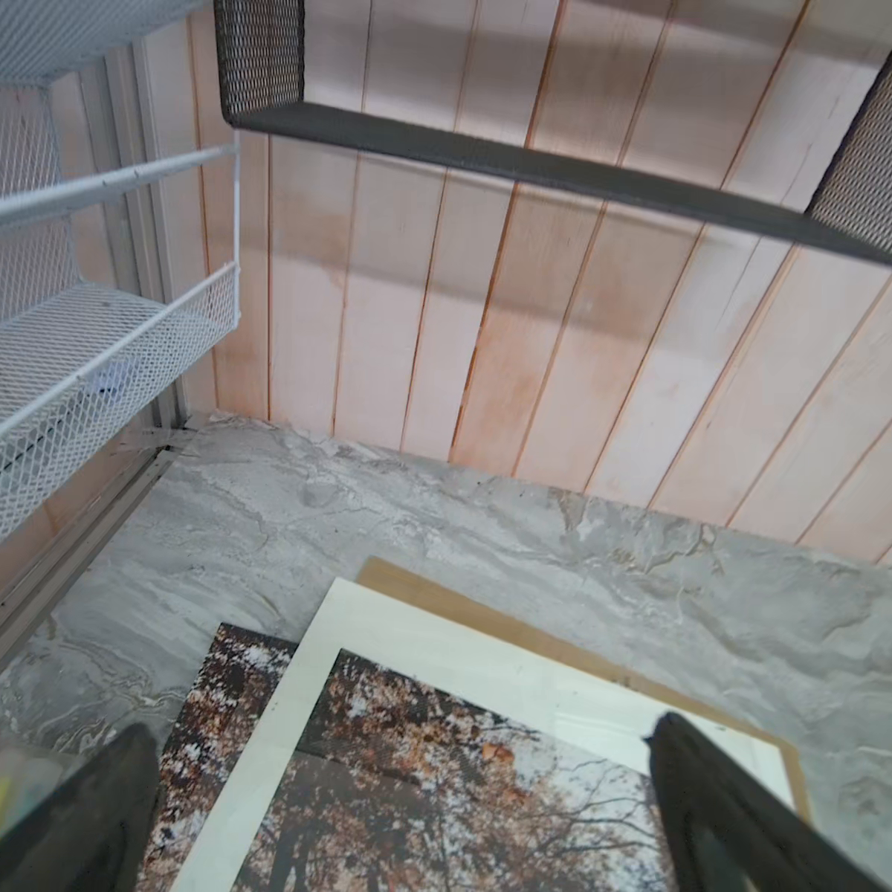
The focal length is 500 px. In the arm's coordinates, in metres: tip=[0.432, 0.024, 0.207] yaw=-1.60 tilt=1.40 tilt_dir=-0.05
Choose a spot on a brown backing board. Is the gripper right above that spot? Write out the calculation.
Brown backing board: pixel (445, 599)
Going straight down, the gripper lands: below the picture
Error right in the picture ≈ 0.060 m
Error up in the picture ≈ 0.193 m
Picture right, in the arm's axes = (cos(yaw), sin(yaw)) = (cos(-1.60), sin(-1.60)) = (-0.029, -1.000)
Picture up, in the arm's axes = (-sin(yaw), cos(yaw)) = (1.000, -0.029)
Move = error right · picture right + error up · picture up = 0.060 · (-0.029, -1.000) + 0.193 · (1.000, -0.029) = (0.191, -0.066) m
Goal = tip + move = (0.432, 0.024) + (0.191, -0.066) = (0.623, -0.042) m
Distance to move = √(0.191² + (-0.066)²) = 0.202 m
Lined up (within 0.02 m)? 0.202 ≥ 0.02, so no
